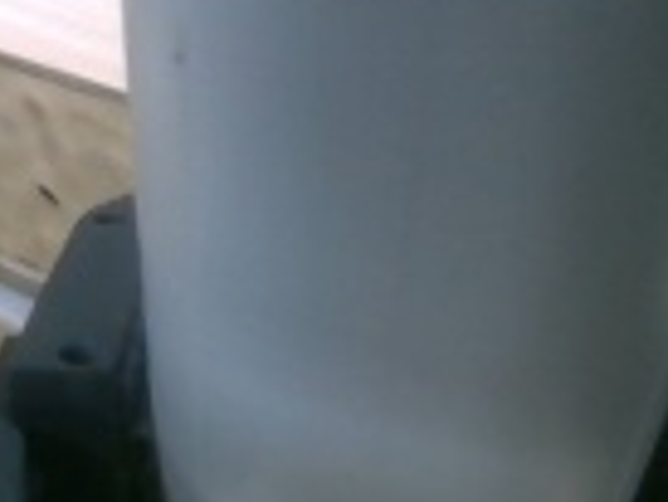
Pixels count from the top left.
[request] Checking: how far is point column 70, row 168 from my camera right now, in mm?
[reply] Roughly 267 millimetres.
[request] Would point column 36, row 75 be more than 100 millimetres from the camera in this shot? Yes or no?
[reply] Yes.
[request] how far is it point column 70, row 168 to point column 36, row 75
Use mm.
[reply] Roughly 27 millimetres.
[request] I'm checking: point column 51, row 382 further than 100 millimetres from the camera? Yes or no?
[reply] No.
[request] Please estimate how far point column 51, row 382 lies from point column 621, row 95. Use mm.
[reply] Roughly 43 millimetres.
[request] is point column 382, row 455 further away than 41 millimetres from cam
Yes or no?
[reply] Yes.
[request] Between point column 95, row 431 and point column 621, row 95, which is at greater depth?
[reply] Point column 95, row 431.
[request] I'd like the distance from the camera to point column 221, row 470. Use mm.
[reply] Roughly 69 millimetres.
